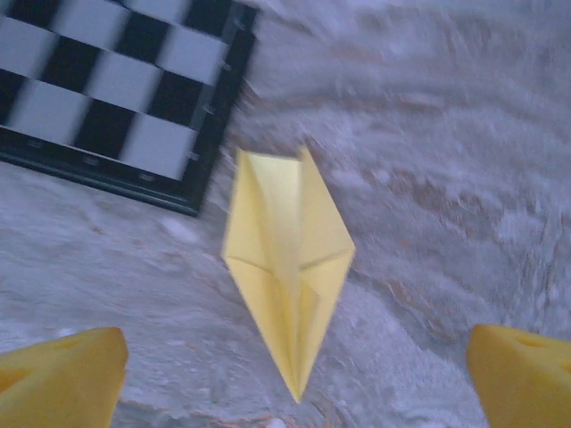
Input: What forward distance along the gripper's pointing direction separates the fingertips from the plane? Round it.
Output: around 6 inches
